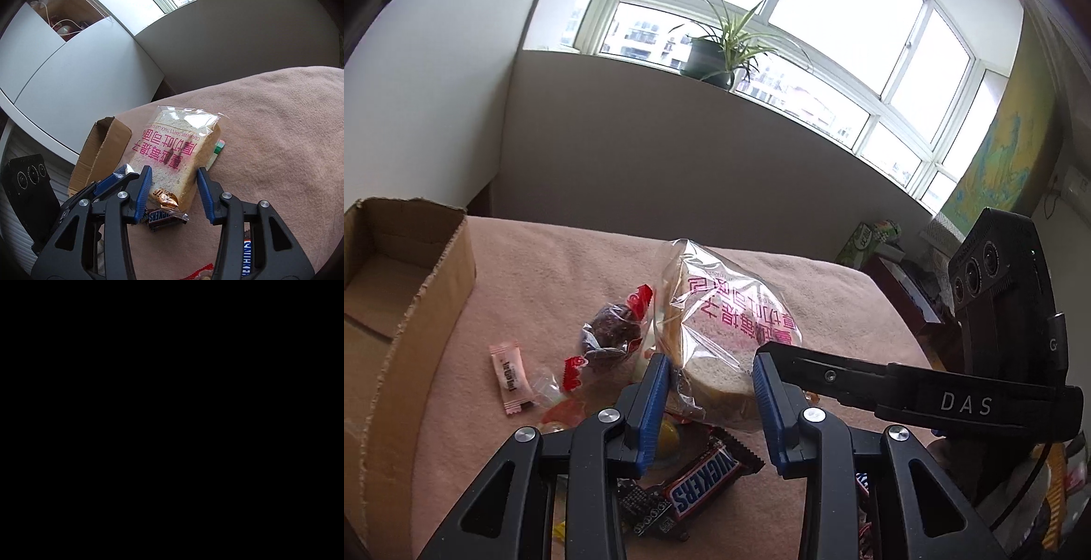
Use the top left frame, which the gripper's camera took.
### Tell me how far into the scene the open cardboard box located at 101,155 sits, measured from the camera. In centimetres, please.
25.8 centimetres.

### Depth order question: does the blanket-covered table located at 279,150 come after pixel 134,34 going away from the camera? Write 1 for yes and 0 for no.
0

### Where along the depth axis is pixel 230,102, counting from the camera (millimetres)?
205 millimetres.

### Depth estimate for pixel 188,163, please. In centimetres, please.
11.3 centimetres.

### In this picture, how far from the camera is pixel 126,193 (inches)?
3.1 inches.

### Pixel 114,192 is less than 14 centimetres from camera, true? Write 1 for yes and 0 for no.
1

